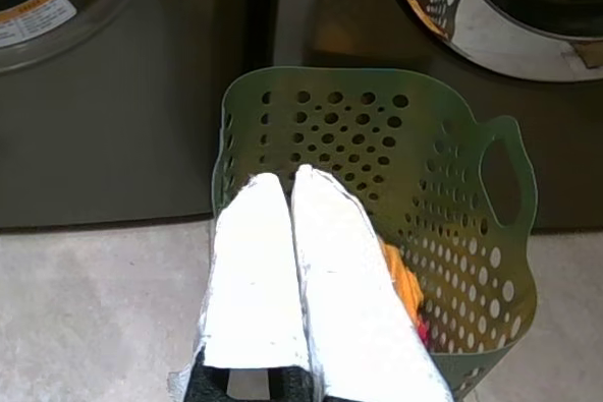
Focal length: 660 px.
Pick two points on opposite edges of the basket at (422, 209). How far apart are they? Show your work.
True size: about 39.4 cm
Opposite edges: (243, 75), (535, 294)
Size in pixels = sqrt((535 - 243)^2 + (294 - 75)^2) = 365 px
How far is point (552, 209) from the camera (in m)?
0.997
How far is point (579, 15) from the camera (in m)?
0.754
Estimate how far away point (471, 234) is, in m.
0.709
